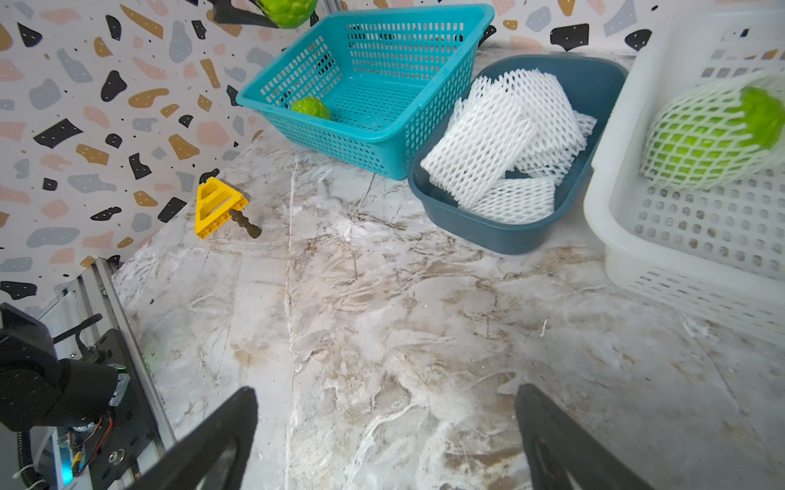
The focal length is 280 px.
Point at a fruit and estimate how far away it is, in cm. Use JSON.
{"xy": [312, 104], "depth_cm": 46.2}
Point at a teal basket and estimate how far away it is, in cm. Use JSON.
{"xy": [385, 65], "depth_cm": 52.1}
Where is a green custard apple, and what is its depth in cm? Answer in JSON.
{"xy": [704, 154], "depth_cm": 22.3}
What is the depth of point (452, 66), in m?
0.319
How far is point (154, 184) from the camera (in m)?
0.561
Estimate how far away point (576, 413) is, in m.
0.212
